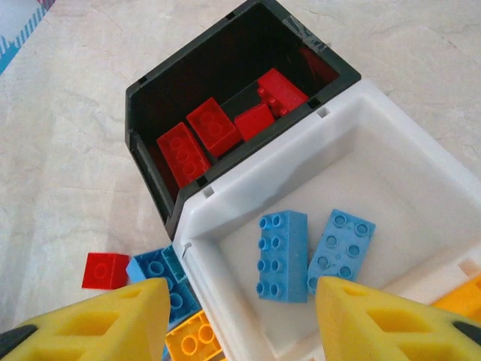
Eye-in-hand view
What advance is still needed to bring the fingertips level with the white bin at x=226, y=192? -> 10.1 centimeters
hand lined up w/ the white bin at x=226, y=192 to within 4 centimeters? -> yes
